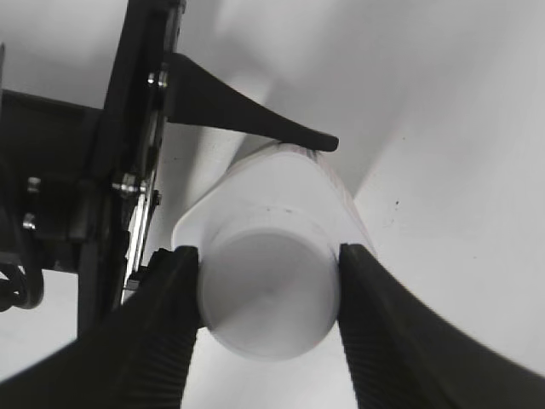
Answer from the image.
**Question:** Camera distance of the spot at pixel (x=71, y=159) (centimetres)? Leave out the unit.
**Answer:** 13.5

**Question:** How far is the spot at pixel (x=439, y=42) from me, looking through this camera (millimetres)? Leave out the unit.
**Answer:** 199

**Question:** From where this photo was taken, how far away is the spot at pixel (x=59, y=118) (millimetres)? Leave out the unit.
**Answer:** 140

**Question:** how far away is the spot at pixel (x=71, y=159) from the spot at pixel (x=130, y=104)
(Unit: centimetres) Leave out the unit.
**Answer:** 2.9

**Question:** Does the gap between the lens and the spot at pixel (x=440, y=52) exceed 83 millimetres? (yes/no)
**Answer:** Yes

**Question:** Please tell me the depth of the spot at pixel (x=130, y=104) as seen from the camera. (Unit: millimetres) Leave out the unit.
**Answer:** 150

